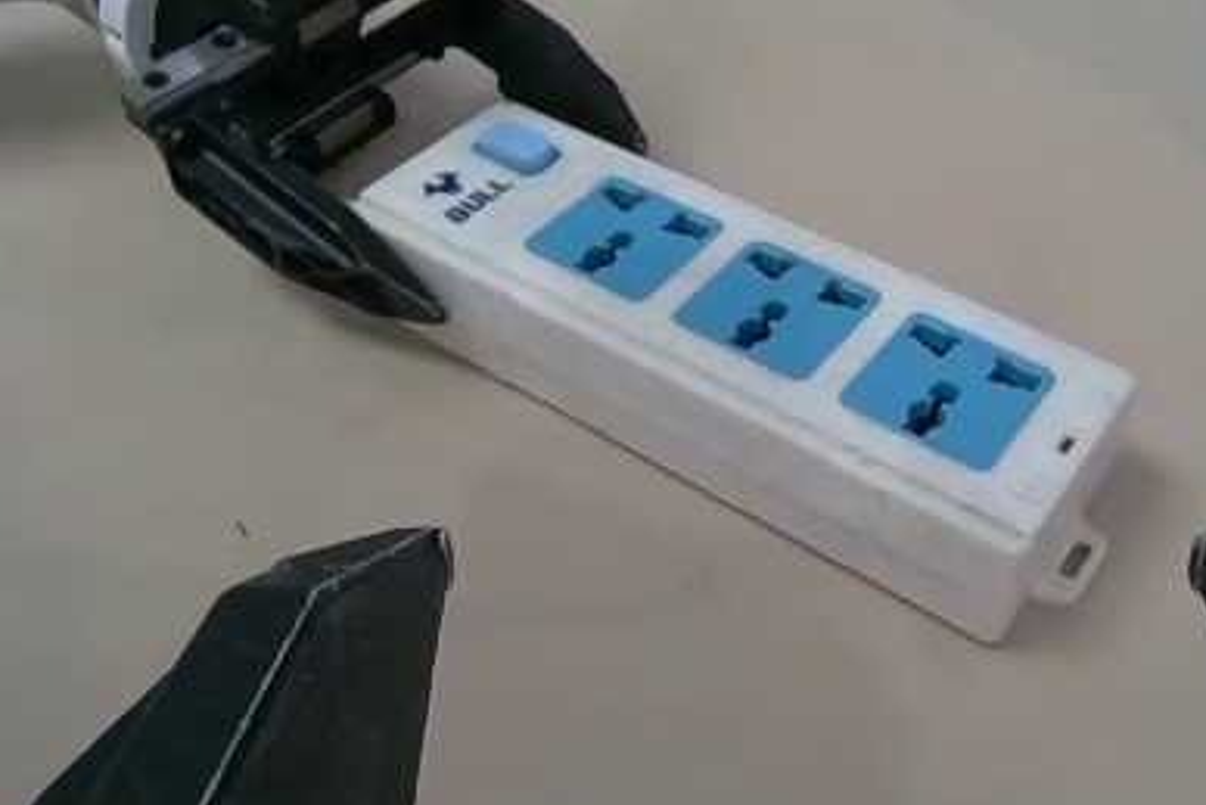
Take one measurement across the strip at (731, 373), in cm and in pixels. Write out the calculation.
Physical size ≈ 6.3 cm
Edges: (681, 475), (805, 227)
Size in pixels = sqrt((805 - 681)^2 + (475 - 227)^2) = 277 px
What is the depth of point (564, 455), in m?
0.28
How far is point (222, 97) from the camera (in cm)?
29.3
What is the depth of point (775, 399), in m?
0.24
